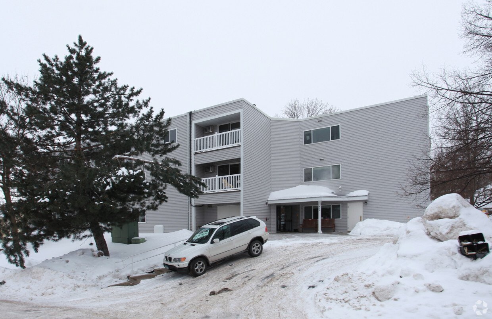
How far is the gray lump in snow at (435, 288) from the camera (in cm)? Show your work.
Edge pixels: (425, 285), (443, 288)
True size: about 32.5 cm
Apparent size = sqrt((443 - 425)^2 + (288 - 285)^2) = 18 px
Focal length: about 330 px
Distance = focal length * true size / apparent size = 330 * 32.5 / 18 = 595.8 cm
